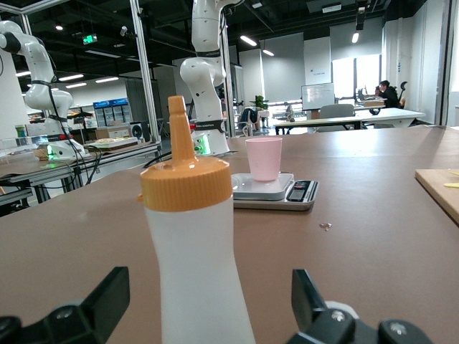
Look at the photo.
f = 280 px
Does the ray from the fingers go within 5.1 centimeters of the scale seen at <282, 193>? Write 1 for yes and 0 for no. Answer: 0
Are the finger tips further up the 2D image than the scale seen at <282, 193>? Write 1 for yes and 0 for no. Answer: 0.
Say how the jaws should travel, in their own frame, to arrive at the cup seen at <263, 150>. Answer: Shift 7.7 centimeters to the right, 6.0 centimeters up and 38.9 centimeters forward.
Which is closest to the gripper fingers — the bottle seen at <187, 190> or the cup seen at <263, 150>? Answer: closer: the bottle
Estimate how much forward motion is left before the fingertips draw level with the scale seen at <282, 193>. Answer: Something like 34.1 centimeters.
